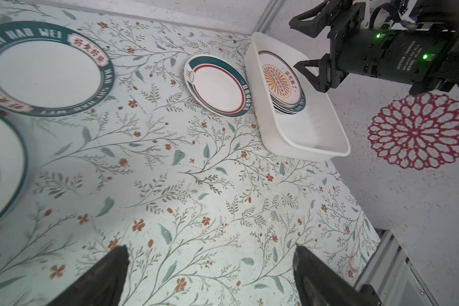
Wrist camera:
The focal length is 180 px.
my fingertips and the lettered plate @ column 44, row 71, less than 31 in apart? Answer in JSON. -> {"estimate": true}
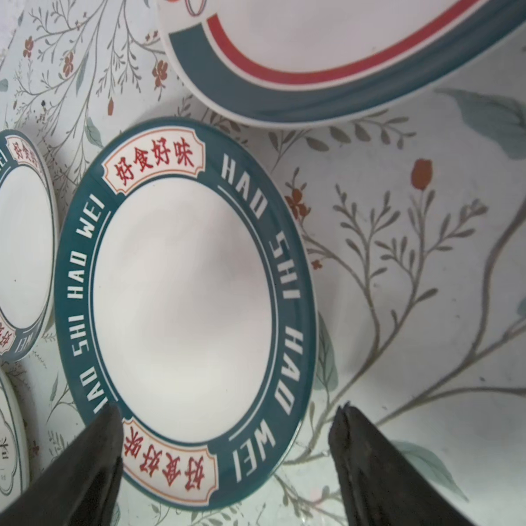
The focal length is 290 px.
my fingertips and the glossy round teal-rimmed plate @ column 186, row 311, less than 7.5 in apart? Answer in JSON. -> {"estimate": true}
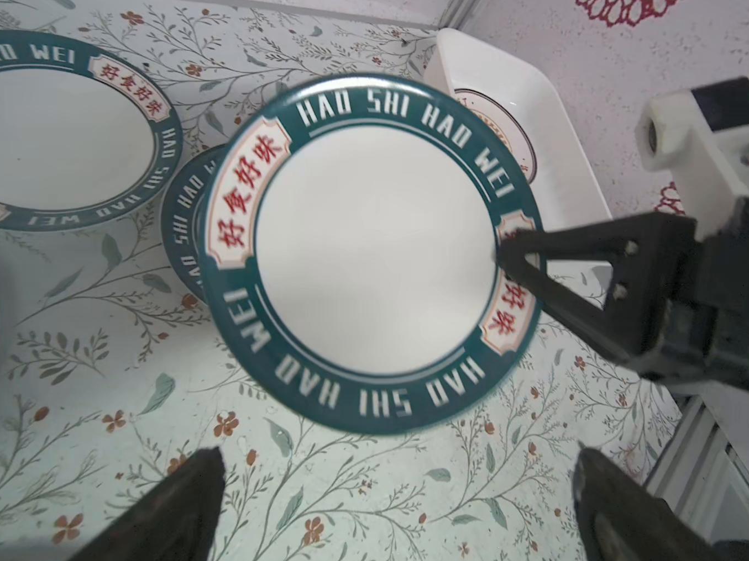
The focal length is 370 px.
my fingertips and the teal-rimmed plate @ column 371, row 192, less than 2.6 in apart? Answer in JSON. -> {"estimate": false}
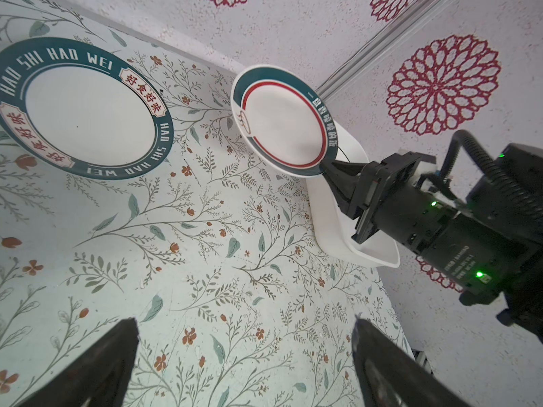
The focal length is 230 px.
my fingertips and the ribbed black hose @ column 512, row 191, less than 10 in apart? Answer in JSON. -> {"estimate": true}
